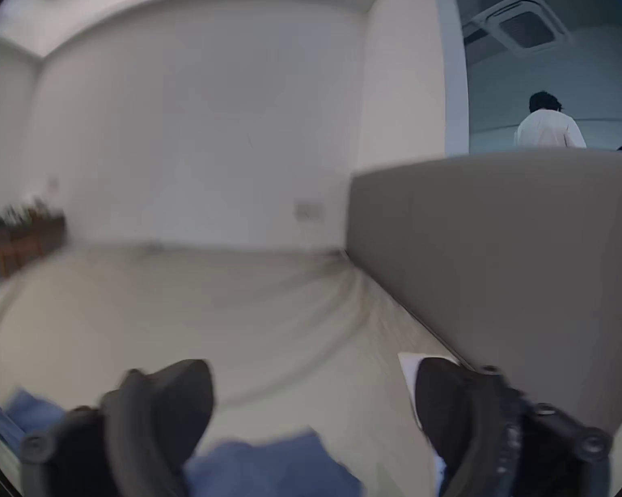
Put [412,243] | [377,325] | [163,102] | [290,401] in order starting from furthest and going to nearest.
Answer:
1. [163,102]
2. [412,243]
3. [377,325]
4. [290,401]

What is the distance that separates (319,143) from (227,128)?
1.901 feet

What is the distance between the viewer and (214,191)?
1313 millimetres

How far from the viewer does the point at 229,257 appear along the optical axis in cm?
118.7

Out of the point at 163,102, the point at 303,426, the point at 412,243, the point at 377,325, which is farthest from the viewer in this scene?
the point at 163,102

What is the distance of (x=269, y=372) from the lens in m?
0.43

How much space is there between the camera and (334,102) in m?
1.28

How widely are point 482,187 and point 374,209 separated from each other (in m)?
0.61

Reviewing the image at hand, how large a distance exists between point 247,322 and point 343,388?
1.087 feet

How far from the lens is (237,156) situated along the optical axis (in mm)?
1285

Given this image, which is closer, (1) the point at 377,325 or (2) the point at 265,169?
(1) the point at 377,325

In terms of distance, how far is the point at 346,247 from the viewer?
1424 mm

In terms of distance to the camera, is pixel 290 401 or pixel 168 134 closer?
pixel 290 401

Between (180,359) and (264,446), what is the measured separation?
0.915 ft

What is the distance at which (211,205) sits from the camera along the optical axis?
1.33 meters

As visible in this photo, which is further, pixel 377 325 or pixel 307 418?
pixel 377 325

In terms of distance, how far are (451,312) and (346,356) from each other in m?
0.29

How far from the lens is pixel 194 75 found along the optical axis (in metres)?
1.09

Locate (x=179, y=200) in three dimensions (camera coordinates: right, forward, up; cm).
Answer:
(-83.3, 128.6, 31.0)

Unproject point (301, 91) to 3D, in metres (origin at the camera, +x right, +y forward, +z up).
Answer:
(-0.064, 1.235, 0.995)

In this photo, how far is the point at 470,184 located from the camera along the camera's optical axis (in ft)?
1.43

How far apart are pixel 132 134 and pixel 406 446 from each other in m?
1.94

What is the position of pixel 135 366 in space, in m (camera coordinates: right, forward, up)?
(-0.386, 0.360, -0.252)
